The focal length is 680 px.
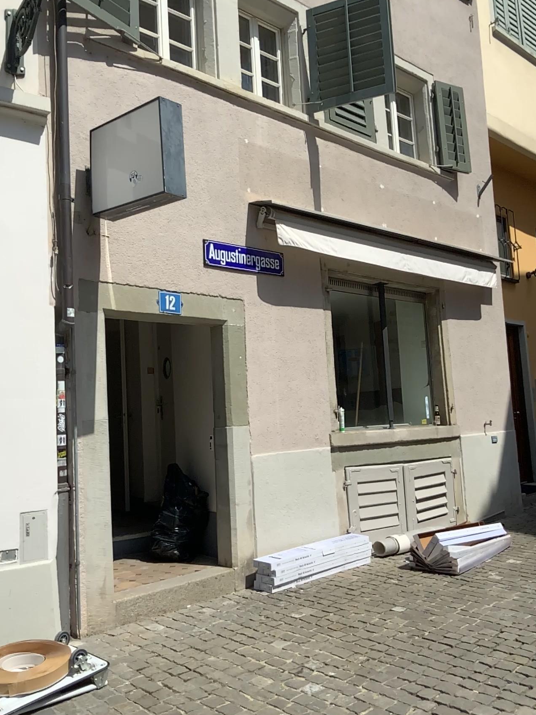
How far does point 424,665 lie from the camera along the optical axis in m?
3.58

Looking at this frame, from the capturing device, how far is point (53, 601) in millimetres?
4131

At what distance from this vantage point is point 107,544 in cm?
444

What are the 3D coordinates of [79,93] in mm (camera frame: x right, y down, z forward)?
(-1313, -1835, 4689)

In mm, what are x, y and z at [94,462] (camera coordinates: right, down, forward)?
(-1125, 680, 4406)

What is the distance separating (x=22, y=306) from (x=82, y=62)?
188 centimetres

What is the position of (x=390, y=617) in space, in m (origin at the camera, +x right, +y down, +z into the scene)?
(0.78, 1.66, 4.34)

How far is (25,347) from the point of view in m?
4.17

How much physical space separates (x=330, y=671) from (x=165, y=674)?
2.87ft

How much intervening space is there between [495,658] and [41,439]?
113 inches

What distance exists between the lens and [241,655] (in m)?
3.83

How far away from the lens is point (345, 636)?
406cm

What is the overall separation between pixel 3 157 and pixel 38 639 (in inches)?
116

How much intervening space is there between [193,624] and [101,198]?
278 cm

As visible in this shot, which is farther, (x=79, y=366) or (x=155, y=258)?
(x=155, y=258)

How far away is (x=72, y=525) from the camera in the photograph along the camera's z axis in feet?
14.1

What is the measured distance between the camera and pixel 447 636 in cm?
394

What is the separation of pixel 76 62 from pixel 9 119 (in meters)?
0.79

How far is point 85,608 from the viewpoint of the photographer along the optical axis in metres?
4.28
